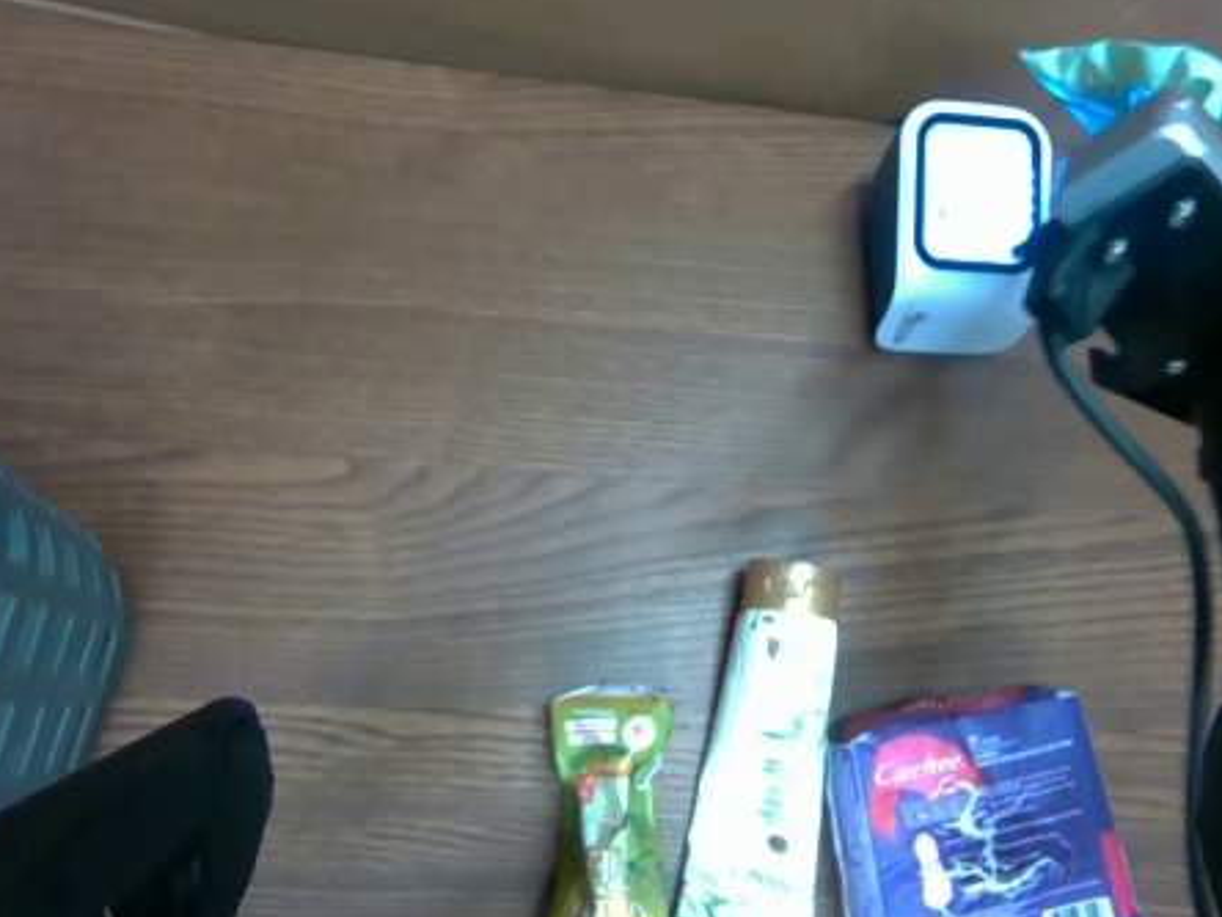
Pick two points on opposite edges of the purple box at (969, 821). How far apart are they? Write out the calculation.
Real size ≈ 12.6 cm
Endpoints: (834, 839), (1104, 804)
Size in the image = √((1104 − 834)² + (839 − 804)²) = 272 px
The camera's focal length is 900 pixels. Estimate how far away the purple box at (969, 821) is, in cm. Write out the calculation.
Distance = focal length × real size / size in the image = 900 × 12.6 / 272 = 41.7 cm
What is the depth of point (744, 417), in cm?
50.7
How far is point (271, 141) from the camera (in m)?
0.51
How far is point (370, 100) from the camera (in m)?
0.53
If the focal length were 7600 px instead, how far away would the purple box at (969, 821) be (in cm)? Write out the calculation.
Distance = focal length × real size / size in the image = 7600 × 12.6 / 272 = 352.1 cm
